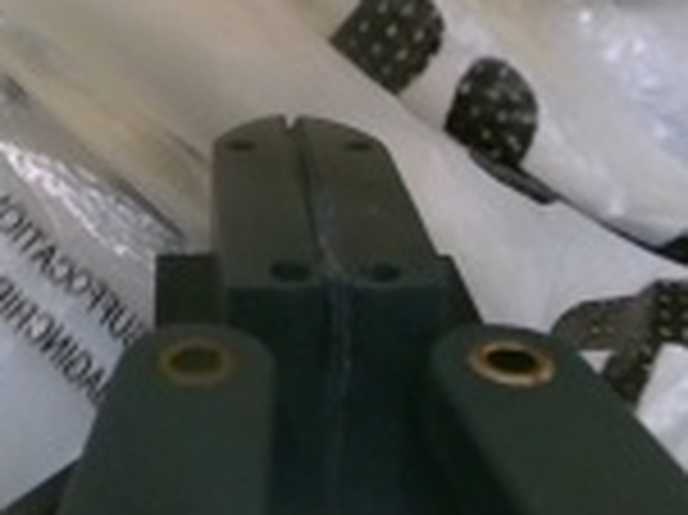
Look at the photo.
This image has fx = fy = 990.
more distant: pixel (x=658, y=462) or pixel (x=599, y=257): pixel (x=599, y=257)
more distant: pixel (x=590, y=43) or pixel (x=375, y=293): pixel (x=590, y=43)
straight-line distance pixel (x=590, y=43) to pixel (x=375, y=293) (mm): 66
less depth (pixel (x=116, y=444) vs pixel (x=649, y=47)): pixel (x=116, y=444)
pixel (x=257, y=307) depth (mm): 81
